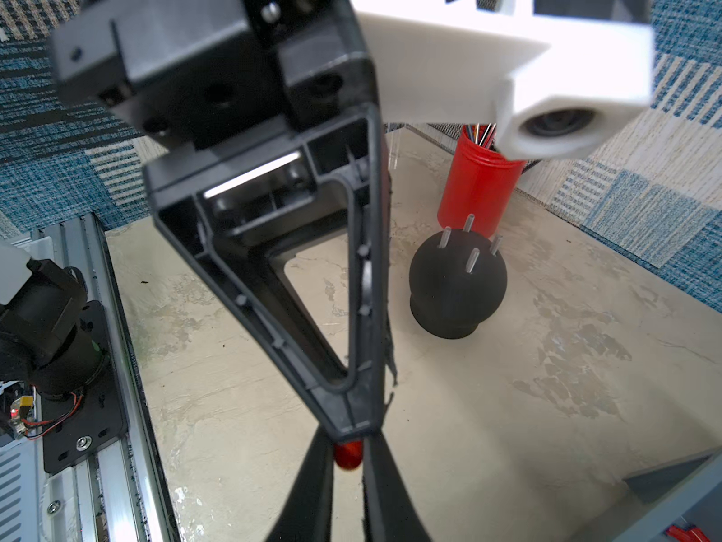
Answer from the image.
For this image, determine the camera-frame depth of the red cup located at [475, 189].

478 mm.

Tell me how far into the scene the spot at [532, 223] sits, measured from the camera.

580 mm.

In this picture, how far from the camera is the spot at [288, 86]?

66 mm.

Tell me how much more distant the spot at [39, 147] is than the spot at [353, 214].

356 mm.

